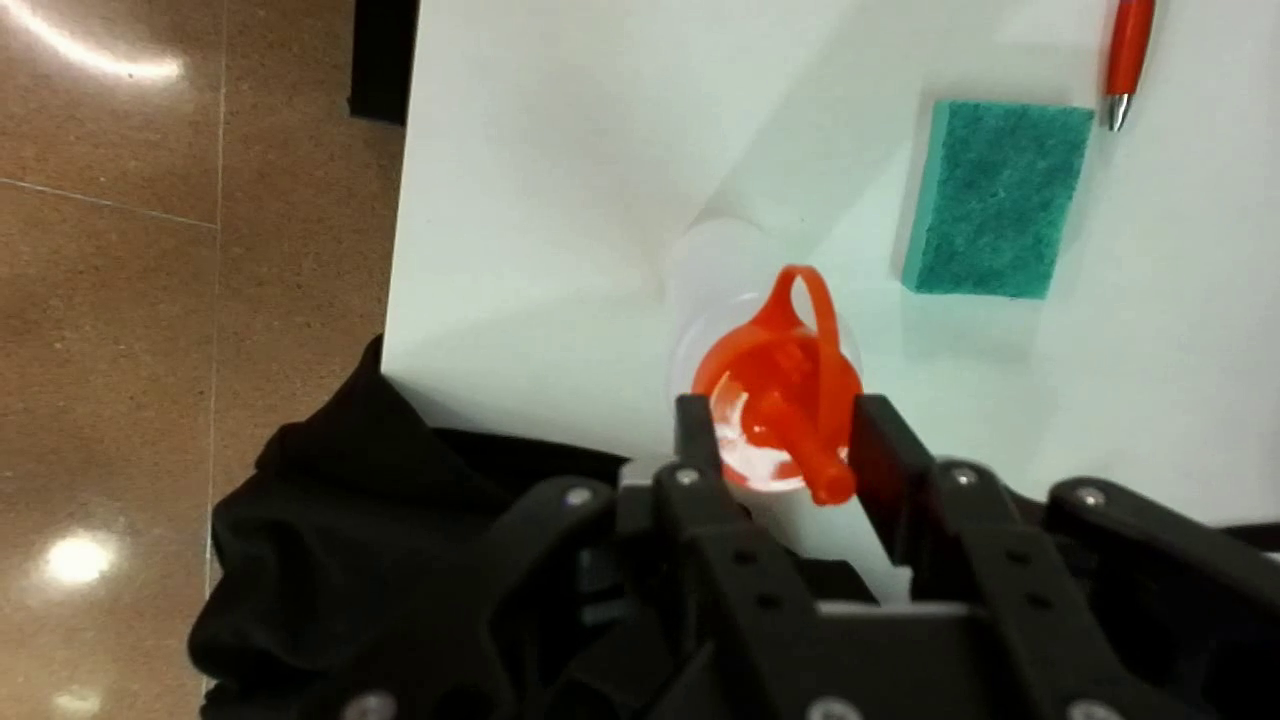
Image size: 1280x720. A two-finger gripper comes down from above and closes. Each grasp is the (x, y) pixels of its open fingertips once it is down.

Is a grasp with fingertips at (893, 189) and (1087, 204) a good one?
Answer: Yes

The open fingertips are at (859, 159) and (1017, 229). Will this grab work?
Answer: No

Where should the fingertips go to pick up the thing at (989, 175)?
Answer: [[897, 196], [1081, 208]]

